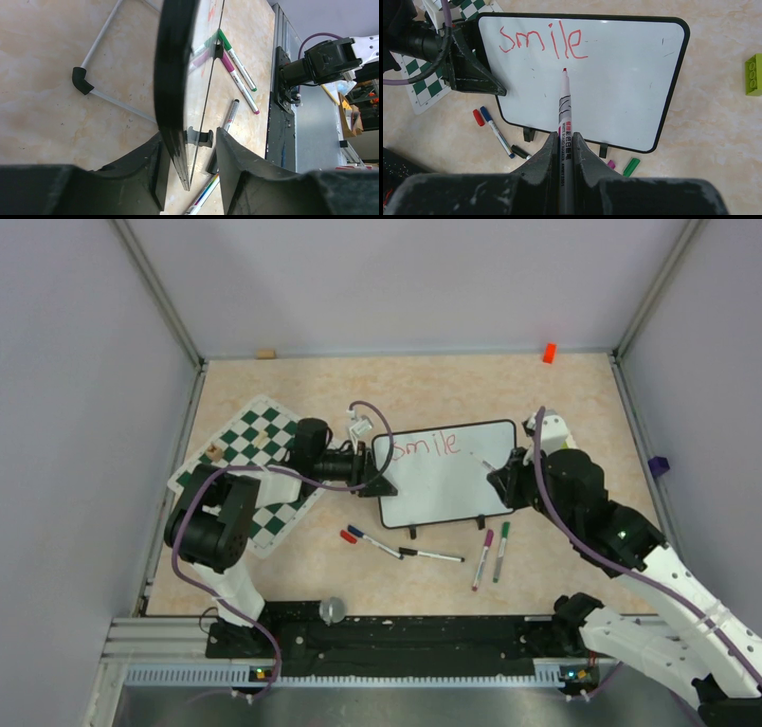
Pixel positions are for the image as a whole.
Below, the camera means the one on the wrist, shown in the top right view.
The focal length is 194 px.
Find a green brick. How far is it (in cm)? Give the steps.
Pixel: (753, 73)
Edges: (753, 55), (753, 96)
Apparent span = 96 - 55 = 41 px
Physical span: about 6.9 cm
Depth = focal length * physical span / apparent span = 194 * 6.9 / 41 = 32.6 cm
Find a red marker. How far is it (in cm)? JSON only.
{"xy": [565, 103], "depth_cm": 15.0}
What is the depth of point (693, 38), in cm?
37.9
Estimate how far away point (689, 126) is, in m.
0.342
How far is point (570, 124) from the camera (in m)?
0.137
